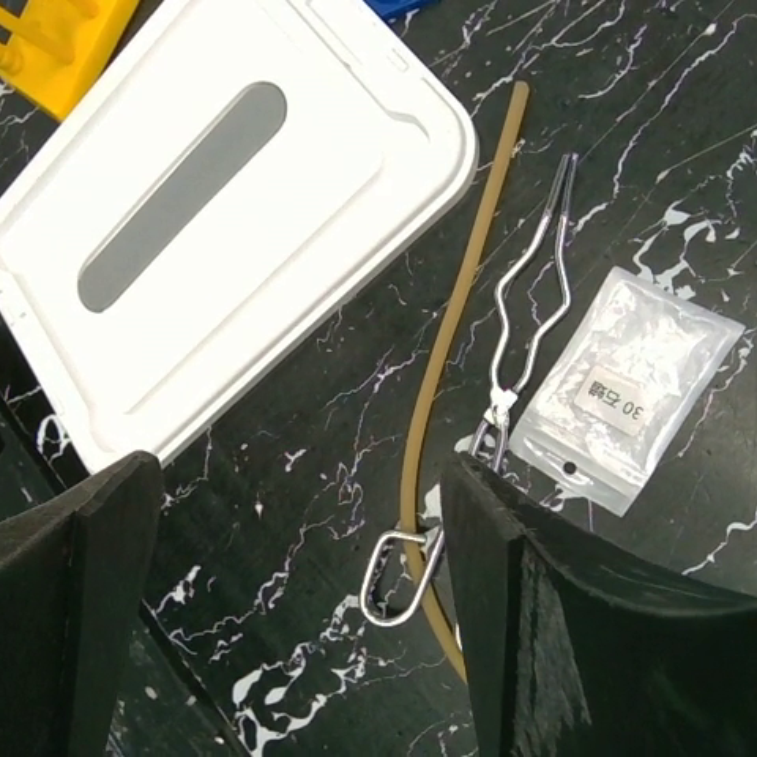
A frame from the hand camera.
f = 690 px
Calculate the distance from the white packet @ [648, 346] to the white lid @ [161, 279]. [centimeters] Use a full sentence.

Taking depth into account, the white packet @ [648, 346] and the white lid @ [161, 279] are 25.7 centimetres apart.

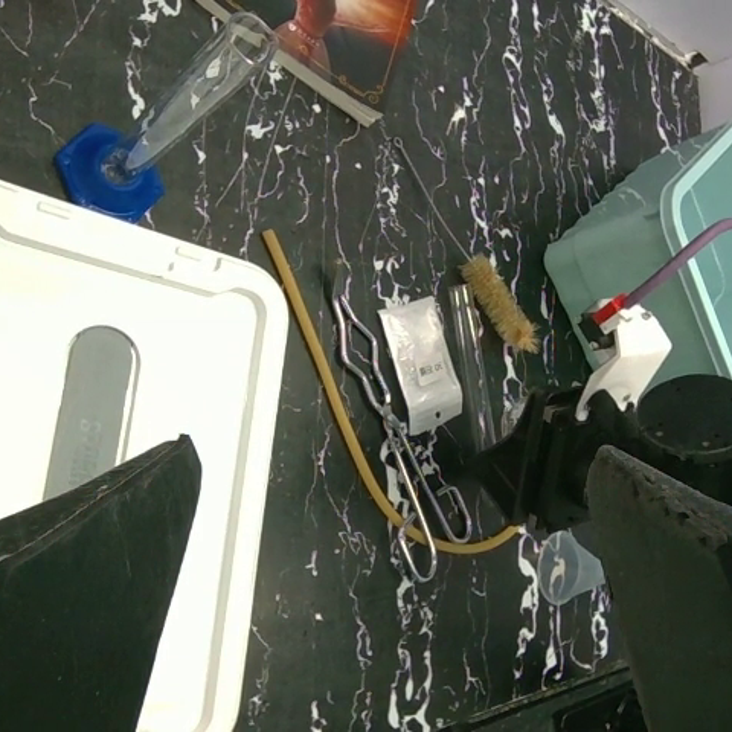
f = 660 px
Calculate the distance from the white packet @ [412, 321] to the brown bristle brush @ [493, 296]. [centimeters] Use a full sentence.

Taking depth into account, the white packet @ [412, 321] and the brown bristle brush @ [493, 296] are 8.1 centimetres apart.

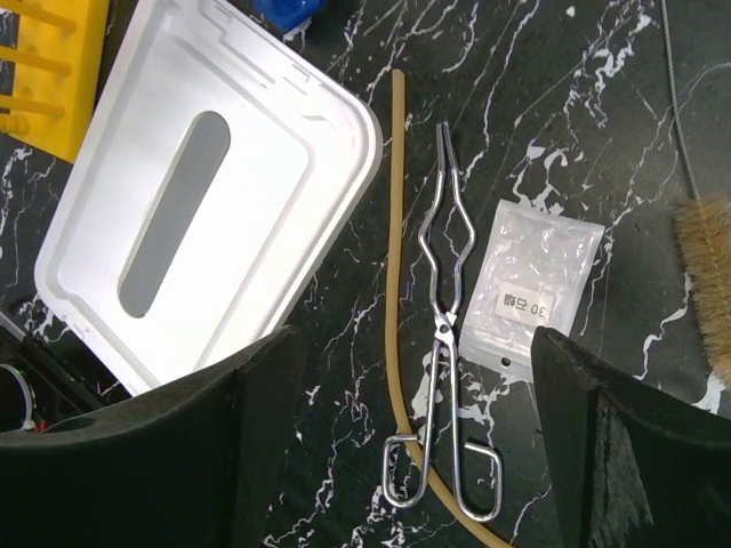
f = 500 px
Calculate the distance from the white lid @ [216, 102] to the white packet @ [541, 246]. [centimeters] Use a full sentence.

Taking depth into account, the white lid @ [216, 102] and the white packet @ [541, 246] are 23.4 centimetres apart.

